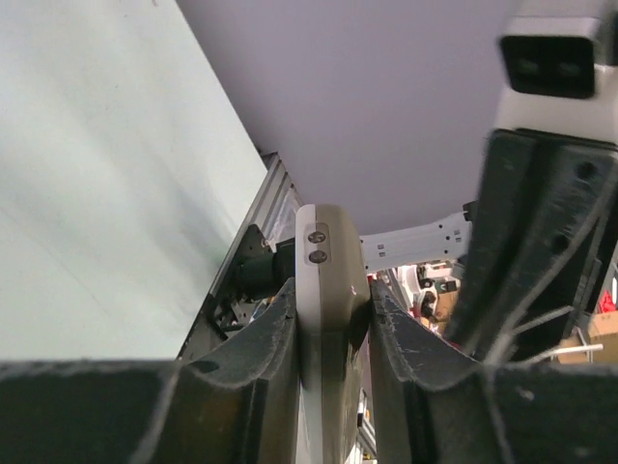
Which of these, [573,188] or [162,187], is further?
[162,187]

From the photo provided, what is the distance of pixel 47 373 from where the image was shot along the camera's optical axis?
0.115 feet

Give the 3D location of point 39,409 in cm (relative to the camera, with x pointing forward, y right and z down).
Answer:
(3.3, -2.0, 1.3)

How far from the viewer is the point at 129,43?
523 mm

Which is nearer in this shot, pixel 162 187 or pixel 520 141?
pixel 520 141

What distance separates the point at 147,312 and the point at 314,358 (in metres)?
0.382

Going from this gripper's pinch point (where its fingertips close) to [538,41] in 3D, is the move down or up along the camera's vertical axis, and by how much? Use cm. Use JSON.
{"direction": "up", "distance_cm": 9.9}

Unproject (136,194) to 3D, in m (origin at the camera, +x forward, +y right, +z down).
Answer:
(0.477, -0.190, -0.041)

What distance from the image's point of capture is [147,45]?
0.552 m

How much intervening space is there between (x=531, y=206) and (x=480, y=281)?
4.2cm

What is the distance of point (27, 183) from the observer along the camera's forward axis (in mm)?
368

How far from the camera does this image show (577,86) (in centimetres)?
17.6

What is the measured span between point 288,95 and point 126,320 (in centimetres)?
48.9

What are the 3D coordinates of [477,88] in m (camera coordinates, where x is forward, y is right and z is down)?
(0.687, 0.289, -0.246)

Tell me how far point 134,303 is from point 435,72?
574mm

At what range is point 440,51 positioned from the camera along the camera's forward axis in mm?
661

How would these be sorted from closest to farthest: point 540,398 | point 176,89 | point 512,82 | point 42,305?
point 540,398 < point 512,82 < point 42,305 < point 176,89

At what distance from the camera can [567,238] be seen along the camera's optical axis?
168 mm

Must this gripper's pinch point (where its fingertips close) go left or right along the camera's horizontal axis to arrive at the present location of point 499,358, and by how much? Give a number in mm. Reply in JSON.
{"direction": "right", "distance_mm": 74}

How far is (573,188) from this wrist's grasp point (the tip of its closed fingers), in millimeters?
111

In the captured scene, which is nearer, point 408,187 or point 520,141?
point 520,141

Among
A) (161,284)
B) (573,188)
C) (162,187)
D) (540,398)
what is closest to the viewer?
(540,398)

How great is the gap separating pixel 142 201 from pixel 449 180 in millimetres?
570

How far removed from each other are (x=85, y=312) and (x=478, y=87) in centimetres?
65.6

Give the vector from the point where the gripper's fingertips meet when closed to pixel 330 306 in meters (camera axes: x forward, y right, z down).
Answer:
(-0.039, -0.005, 0.001)

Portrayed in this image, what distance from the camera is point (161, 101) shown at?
0.553 metres

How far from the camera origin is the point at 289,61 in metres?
0.715
